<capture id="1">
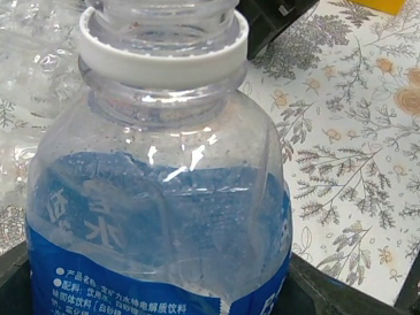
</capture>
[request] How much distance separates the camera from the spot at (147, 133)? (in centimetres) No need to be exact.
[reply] 9
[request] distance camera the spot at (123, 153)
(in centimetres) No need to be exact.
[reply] 9
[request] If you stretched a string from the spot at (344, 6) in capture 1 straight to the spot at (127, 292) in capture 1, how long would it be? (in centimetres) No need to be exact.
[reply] 57
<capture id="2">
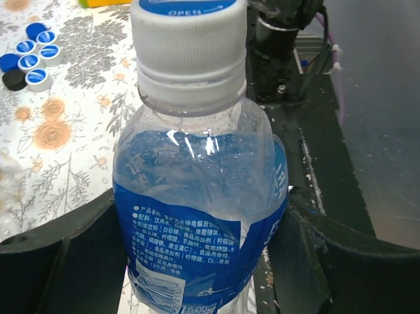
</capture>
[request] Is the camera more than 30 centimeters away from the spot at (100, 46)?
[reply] yes
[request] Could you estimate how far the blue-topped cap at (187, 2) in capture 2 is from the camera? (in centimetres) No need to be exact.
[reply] 7
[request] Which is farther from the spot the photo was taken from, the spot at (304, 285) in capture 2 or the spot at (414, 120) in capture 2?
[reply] spot at (414, 120) in capture 2
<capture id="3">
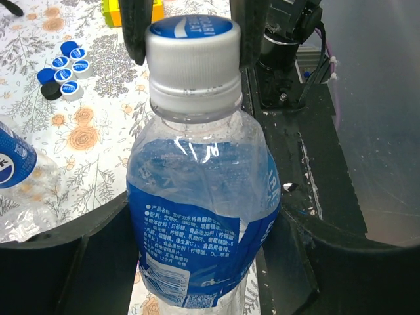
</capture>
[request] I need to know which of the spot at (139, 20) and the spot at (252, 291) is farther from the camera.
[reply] spot at (252, 291)
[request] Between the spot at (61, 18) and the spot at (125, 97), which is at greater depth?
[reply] spot at (61, 18)
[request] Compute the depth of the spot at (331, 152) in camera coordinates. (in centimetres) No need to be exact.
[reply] 37
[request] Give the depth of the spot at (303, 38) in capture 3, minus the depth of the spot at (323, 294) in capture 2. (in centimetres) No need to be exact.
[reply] 28
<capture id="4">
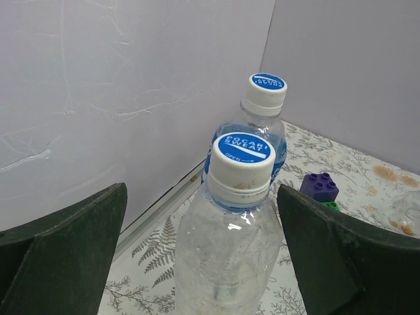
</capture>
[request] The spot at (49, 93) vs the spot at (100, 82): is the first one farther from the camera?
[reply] no
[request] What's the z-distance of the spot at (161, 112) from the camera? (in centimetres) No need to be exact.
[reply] 32
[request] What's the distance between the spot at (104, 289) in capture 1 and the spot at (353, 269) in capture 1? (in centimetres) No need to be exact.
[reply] 32
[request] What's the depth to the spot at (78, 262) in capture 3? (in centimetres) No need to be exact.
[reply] 7
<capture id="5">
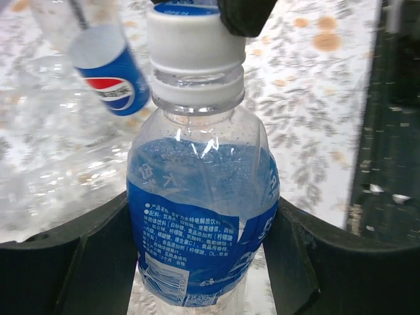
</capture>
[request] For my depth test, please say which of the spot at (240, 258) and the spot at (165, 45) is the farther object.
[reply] spot at (240, 258)
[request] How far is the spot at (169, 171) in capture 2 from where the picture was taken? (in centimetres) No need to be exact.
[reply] 9
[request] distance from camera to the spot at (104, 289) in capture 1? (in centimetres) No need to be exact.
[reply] 9
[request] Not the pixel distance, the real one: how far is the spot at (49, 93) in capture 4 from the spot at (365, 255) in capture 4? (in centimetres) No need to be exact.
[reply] 22
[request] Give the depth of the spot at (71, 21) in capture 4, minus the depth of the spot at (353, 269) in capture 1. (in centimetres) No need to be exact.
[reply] -19
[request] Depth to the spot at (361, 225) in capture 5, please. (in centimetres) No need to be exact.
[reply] 28
